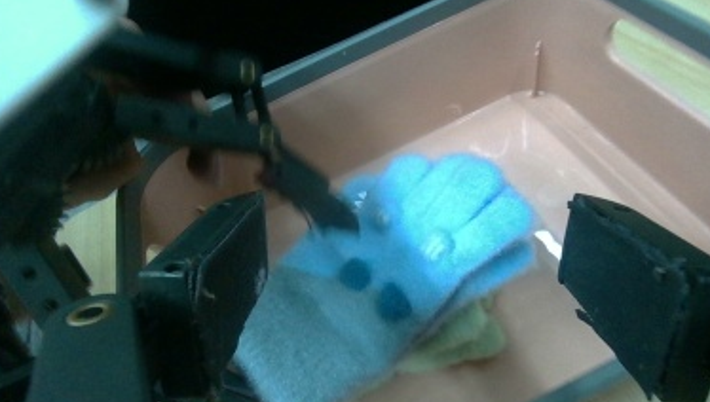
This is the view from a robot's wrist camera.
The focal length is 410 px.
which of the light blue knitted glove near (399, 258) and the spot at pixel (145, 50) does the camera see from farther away the light blue knitted glove near (399, 258)
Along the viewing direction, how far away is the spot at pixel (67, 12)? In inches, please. 4.5 in
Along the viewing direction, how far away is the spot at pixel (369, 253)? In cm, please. 16.7 cm
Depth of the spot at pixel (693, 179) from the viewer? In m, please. 0.193 m
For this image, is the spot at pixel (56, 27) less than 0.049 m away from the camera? nope
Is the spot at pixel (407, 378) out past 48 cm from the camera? nope
